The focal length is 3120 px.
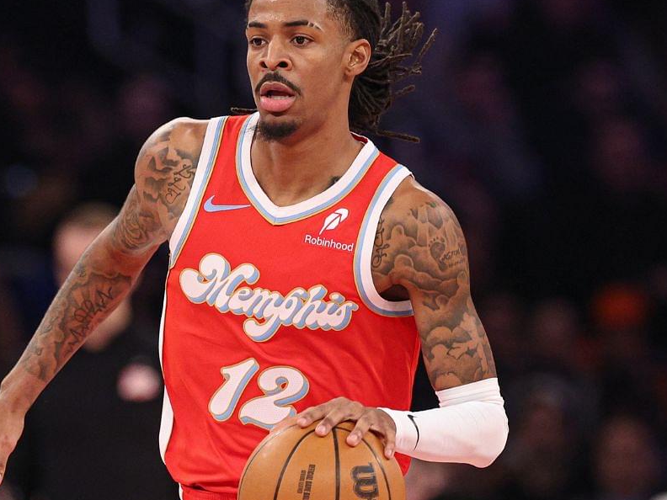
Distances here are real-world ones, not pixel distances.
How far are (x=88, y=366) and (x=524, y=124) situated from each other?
10.1 m

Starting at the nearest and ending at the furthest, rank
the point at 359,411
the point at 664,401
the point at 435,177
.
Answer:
1. the point at 359,411
2. the point at 664,401
3. the point at 435,177

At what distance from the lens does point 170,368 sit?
344 inches

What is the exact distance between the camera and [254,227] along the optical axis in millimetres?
8529

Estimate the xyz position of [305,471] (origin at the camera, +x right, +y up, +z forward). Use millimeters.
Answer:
(-66, -523, 7345)

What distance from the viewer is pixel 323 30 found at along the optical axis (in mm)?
8460

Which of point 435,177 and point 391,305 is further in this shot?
point 435,177

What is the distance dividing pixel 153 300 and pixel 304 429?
33.3 ft

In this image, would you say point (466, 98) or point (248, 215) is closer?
point (248, 215)

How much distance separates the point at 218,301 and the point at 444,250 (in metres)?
0.68

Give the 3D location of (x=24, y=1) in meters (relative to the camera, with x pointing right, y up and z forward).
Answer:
(-2.14, 1.73, 21.63)

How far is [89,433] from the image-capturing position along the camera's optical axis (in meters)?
12.9

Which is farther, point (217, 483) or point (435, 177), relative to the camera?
point (435, 177)

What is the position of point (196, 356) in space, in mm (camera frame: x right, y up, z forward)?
(-376, -293, 8560)

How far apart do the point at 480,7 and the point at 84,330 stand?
15200 mm

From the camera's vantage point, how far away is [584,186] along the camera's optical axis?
21081mm

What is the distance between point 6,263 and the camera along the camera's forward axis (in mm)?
18840

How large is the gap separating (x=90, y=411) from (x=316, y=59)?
192 inches

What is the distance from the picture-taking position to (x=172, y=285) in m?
8.71

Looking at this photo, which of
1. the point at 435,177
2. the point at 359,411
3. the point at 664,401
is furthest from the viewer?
the point at 435,177

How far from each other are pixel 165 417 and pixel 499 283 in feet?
38.1

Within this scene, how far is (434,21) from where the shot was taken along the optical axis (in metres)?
23.8

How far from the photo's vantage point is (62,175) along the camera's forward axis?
1926 cm
